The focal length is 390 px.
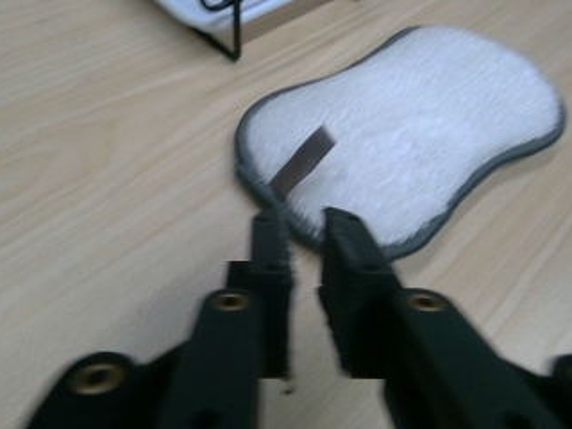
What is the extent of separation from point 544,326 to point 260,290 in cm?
13.1

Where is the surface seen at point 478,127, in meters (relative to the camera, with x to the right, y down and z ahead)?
(0.087, -0.039, 0.178)

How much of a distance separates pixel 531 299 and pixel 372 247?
0.109 m

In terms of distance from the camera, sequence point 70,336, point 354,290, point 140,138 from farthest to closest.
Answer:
point 140,138 → point 70,336 → point 354,290

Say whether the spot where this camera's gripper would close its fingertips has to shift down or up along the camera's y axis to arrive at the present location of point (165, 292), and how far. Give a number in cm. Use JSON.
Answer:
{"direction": "down", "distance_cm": 2.1}

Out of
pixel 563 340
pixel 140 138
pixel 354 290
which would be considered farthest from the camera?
pixel 140 138

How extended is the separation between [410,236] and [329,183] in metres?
0.037

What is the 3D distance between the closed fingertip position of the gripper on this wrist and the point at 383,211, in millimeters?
50

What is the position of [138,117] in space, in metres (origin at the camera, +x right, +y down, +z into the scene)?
(-0.070, -0.046, 0.182)

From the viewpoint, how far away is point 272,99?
18.4 centimetres

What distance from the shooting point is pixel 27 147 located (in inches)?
6.52

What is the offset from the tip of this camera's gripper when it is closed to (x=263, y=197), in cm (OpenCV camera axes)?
(-1.4, -1.4, 4.5)

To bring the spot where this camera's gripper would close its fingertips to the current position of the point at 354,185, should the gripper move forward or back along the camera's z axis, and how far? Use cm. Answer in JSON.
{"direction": "forward", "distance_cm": 4.1}

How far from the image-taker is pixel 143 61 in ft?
0.663

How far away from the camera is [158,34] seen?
215 mm

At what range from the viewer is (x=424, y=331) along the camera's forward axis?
0.207 ft

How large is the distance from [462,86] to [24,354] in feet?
0.700

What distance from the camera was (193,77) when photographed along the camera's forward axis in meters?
0.200

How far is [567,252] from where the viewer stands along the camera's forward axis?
0.555ft

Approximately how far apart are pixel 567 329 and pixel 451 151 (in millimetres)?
82

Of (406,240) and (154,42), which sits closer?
(406,240)

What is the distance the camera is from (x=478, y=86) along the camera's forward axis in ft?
0.627

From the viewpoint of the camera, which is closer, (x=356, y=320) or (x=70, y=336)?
(x=356, y=320)

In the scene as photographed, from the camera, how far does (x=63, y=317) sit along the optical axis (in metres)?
0.132

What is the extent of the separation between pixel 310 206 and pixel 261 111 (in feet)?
0.180

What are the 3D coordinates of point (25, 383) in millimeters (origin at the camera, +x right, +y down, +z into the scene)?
(-83, 54, 120)

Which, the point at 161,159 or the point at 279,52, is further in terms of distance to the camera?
the point at 279,52
